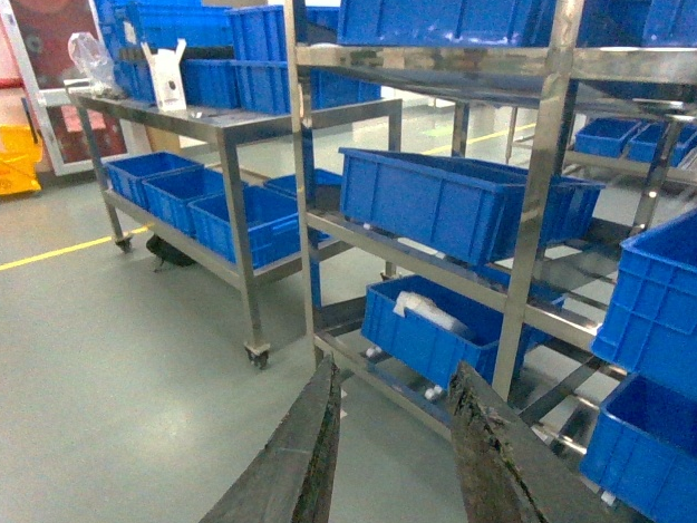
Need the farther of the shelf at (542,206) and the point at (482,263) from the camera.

the point at (482,263)

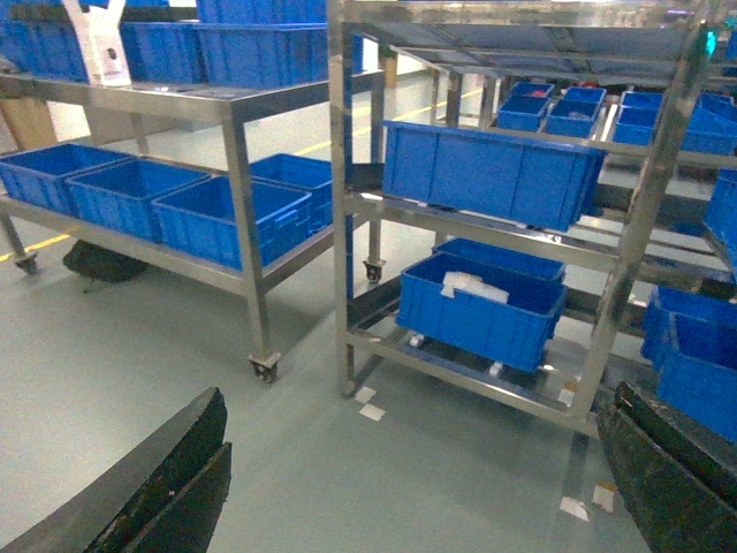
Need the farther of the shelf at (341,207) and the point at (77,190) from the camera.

the point at (77,190)

